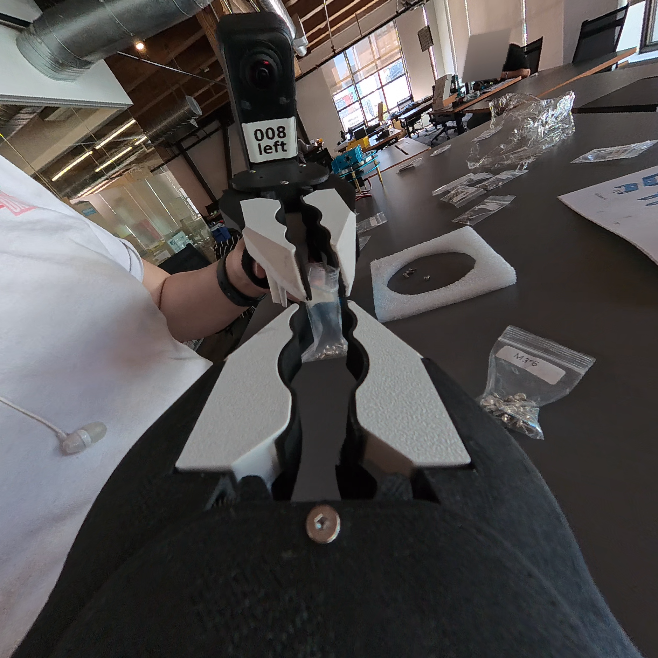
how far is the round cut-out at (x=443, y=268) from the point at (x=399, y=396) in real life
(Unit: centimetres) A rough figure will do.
~25 centimetres.
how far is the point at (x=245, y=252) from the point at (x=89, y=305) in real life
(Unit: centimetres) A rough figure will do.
~13 centimetres.
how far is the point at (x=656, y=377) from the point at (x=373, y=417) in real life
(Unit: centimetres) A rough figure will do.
~16 centimetres.
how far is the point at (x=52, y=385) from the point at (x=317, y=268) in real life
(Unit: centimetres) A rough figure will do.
~20 centimetres.
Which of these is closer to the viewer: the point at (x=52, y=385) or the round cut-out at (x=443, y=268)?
The point at (x=52, y=385).
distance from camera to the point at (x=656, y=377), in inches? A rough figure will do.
~5 inches.
